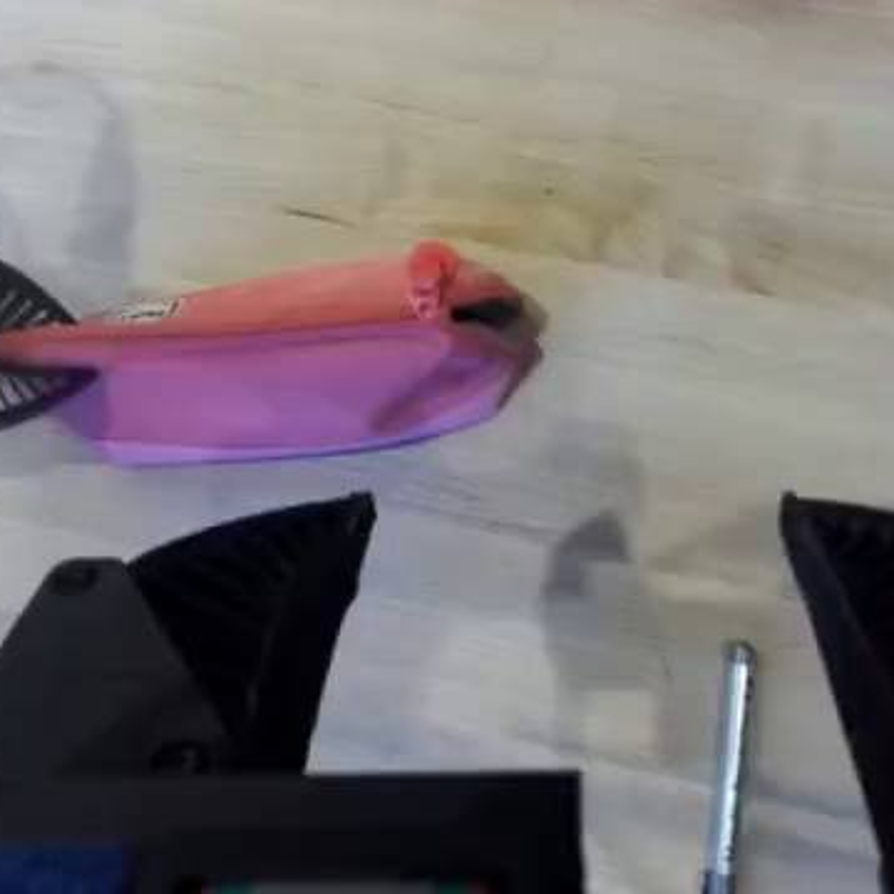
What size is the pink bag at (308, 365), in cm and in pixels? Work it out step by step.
True size: about 21.7 cm
Endpoints: (62, 417), (528, 319)
Apparent size = sqrt((528 - 62)^2 + (417 - 319)^2) = 476 px
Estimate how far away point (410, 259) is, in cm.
36.3
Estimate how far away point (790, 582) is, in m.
0.414
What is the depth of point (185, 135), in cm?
47.6
